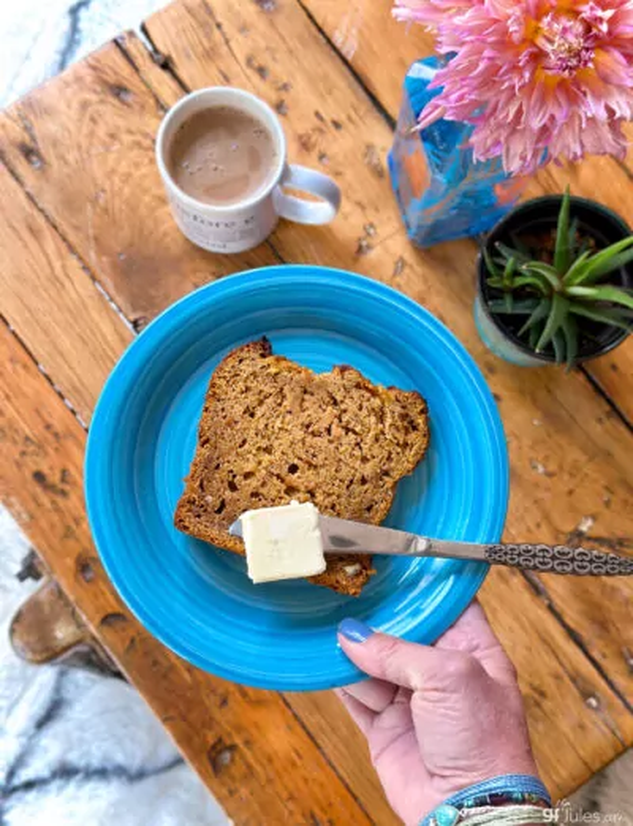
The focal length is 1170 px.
### Would you mind estimating how wide the pat of butter seen at [282, 543] is, in mm?
around 33 mm

### Hey, how wide's the slice of banana bread seen at [298, 450], in mm?
around 110 mm

### Can you measure the slice of banana bread seen at [298, 450] to the white coffee mug seen at [253, 206], in mm?
around 124 mm

### Exceeds 100 mm in width: the blue ceramic plate seen at [219, 579]? True or false?
true

### What's the camera's distance to the white coffee mug seen at [253, 206], in mm?
around 584 mm

